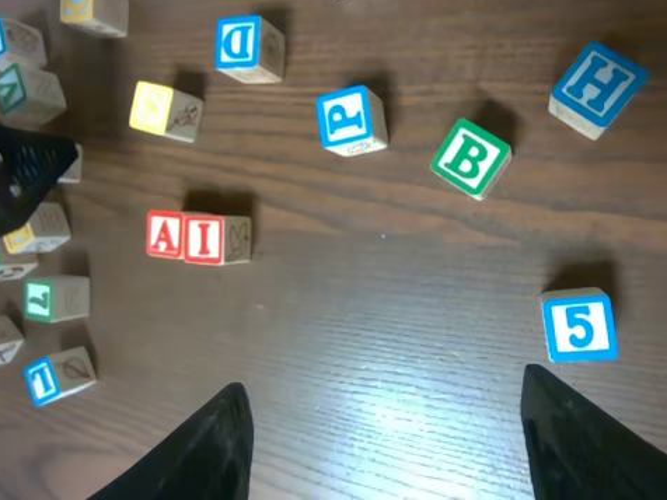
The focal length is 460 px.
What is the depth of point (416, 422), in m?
0.270
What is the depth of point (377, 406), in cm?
27.8
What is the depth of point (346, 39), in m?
0.276
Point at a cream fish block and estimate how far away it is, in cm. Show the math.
Location: (166, 115)
Endpoints: (161, 134), (172, 88)
Size in the image = √((172 - 161)² + (134 - 88)²) = 47 px
Actual size ≈ 3.0 cm
Depth = focal length × actual size / size in the image = 460 × 3.0 / 47 = 29.4 cm
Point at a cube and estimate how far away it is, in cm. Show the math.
Location: (250, 56)
Endpoints: (215, 49), (285, 49)
Size in the image = 285 - 215 = 70 px
Actual size ≈ 4.2 cm
Depth = focal length × actual size / size in the image = 460 × 4.2 / 70 = 27.6 cm
